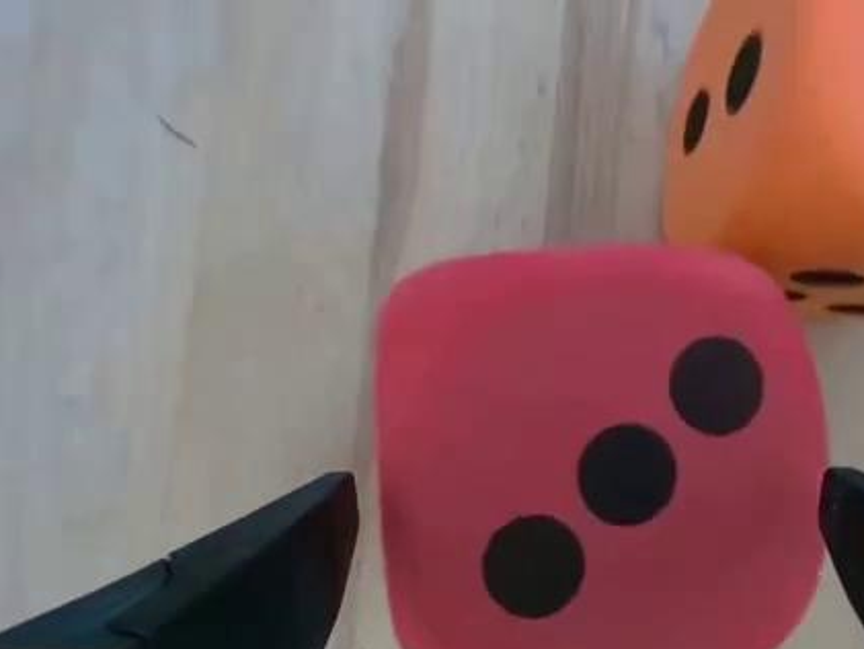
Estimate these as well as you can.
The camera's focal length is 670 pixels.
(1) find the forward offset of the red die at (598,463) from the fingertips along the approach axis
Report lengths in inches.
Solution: 0.2
